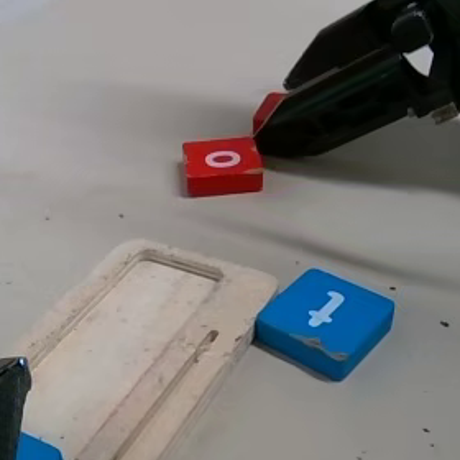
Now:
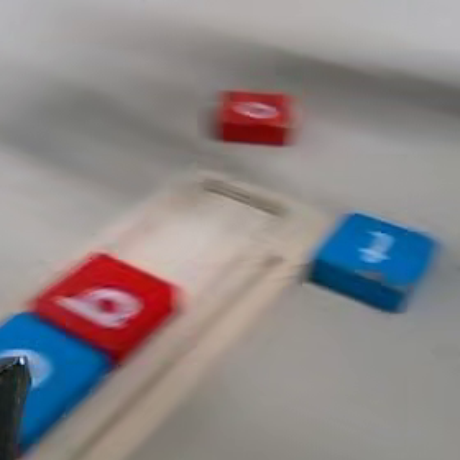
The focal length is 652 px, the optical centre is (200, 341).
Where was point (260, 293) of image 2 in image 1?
[203, 372]
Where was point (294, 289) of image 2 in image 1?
[238, 365]
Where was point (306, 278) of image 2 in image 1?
[252, 349]
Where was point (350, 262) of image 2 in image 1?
[295, 328]
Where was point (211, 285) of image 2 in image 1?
[152, 367]
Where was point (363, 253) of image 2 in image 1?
[312, 317]
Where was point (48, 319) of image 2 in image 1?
out of view
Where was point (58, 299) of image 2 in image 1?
out of view
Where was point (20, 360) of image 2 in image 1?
on the gripper
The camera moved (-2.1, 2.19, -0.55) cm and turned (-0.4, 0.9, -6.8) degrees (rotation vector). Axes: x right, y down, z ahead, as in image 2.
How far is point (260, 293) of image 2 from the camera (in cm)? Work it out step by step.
Same point in image 1: (203, 372)
Lens distortion: small
Without the rotation = (203, 372) rotated by (0.4, -0.9, 6.8) degrees = (189, 367)
Disparity in y = 367 - 293 = 74 px
Pixels from centre = 367 - 341 = 26 px
Depth = (focal length * move down - pixels from centre * move ahead) / disparity = (652 * 2.19 - 26 * (-0.55)) / 74 = (1427.88 - (-14.3)) / 74 = 1442.18 / 74 = 19.5 cm
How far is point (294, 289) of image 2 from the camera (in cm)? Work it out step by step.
Same point in image 1: (238, 365)
Lens distortion: small
Without the rotation = (238, 365) rotated by (0.4, -0.9, 6.8) degrees = (225, 364)
Disparity in y = 364 - 289 = 75 px
Pixels from centre = 364 - 341 = 23 px
Depth = (focal length * move down - pixels from centre * move ahead) / disparity = (652 * 2.19 - 23 * (-0.55)) / 75 = (1427.88 - (-12.65)) / 75 = 1440.53 / 75 = 19.2 cm
